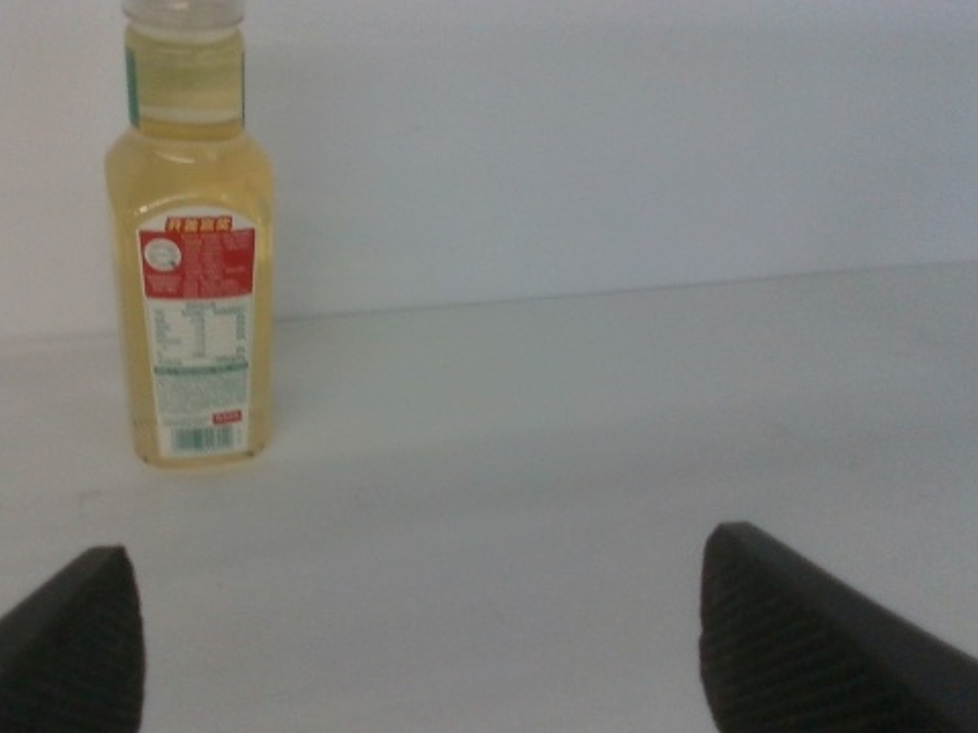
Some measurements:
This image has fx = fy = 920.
Q: camera to the yellow-liquid bottle at (196,288) distance pls
A: 35.3 cm
Q: With a tolerance of 4 cm, is the gripper pointed at the yellow-liquid bottle at (196,288)? Reply YES or NO.
A: NO
